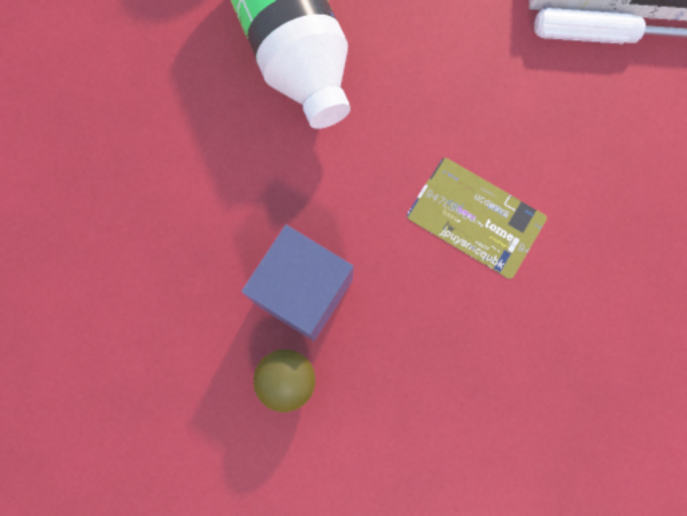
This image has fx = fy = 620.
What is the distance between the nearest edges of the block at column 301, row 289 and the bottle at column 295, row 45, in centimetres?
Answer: 7.7
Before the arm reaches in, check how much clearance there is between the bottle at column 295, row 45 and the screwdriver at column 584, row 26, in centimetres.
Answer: 14.4
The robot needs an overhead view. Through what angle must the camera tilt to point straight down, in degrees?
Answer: 12
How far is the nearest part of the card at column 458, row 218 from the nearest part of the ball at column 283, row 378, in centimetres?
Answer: 12.2
